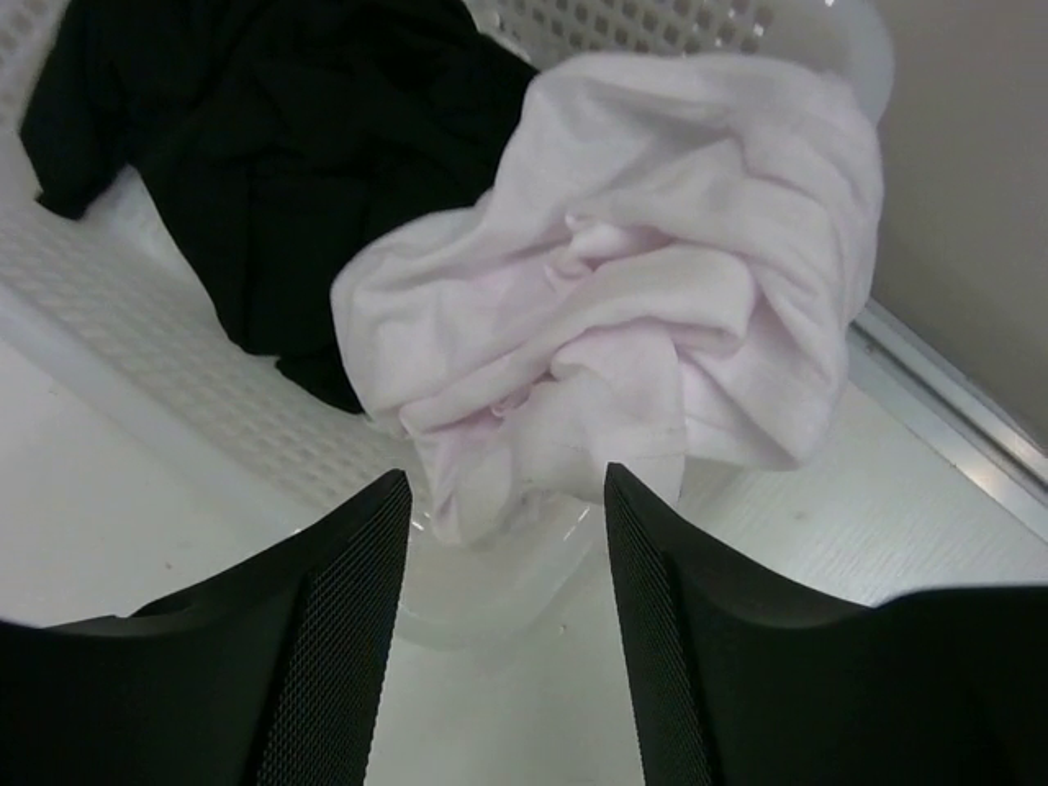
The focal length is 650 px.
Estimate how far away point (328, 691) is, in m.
0.09
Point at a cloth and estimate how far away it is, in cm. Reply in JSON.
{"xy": [642, 303], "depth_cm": 18.2}
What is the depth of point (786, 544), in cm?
30.1
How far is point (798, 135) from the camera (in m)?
0.19
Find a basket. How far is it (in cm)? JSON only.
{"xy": [103, 303], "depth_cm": 25.9}
